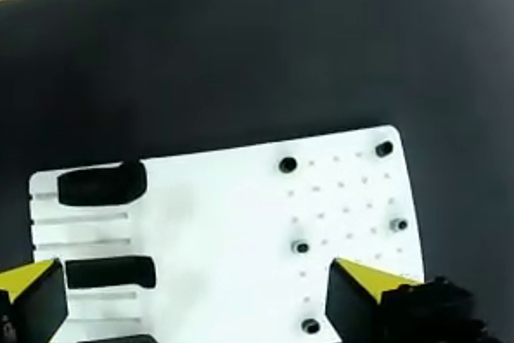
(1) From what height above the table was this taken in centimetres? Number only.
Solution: 26.6
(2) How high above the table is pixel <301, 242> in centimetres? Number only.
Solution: 1.5
